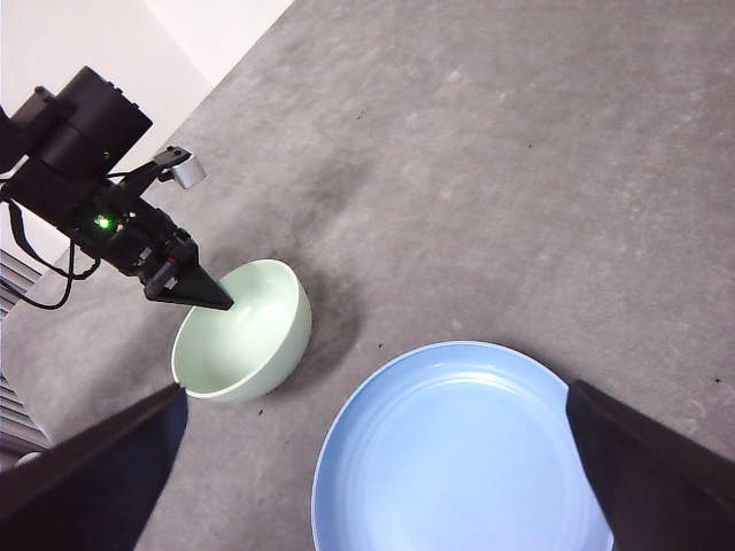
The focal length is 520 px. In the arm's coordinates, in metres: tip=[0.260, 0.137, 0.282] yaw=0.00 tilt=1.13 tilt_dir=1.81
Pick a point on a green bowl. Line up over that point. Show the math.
Green bowl: at (233, 355)
Spot straight below the gripper: below the image
Gap right in the image ≈ -0.257 m
Gap up in the image ≈ 0.201 m
Image right, in the arm's axes = (cos(yaw), sin(yaw)) = (cos(0.00), sin(0.00)) = (1.000, 0.000)
Image up, in the arm's axes = (-sin(yaw), cos(yaw)) = (0.000, 1.000)
Move = gap right × image right + gap up × image up = -0.257 × (1.000, 0.000) + 0.201 × (0.000, 1.000) = (-0.257, 0.201) m
Goal = tip + move = (0.260, 0.137) + (-0.257, 0.201) = (0.003, 0.338) m
Distance to move = √((-0.257)² + 0.201²) = 0.326 m
Lined up already (within 0.02 m)? 0.326 ≥ 0.02, so no
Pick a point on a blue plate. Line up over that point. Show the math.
Blue plate: at (448, 454)
Spot straight below the gripper: below the image
Gap right in the image ≈ -0.060 m
Gap up in the image ≈ 0.082 m
Image right, in the arm's axes = (cos(yaw), sin(yaw)) = (cos(0.00), sin(0.00)) = (1.000, 0.000)
Image up, in the arm's axes = (-sin(yaw), cos(yaw)) = (0.000, 1.000)
Move = gap right × image right + gap up × image up = -0.060 × (1.000, 0.000) + 0.082 × (0.000, 1.000) = (-0.060, 0.082) m
Goal = tip + move = (0.260, 0.137) + (-0.060, 0.082) = (0.200, 0.219) m
Distance to move = √((-0.060)² + 0.082²) = 0.102 m
Lined up already (within 0.02 m)? 0.102 ≥ 0.02, so no
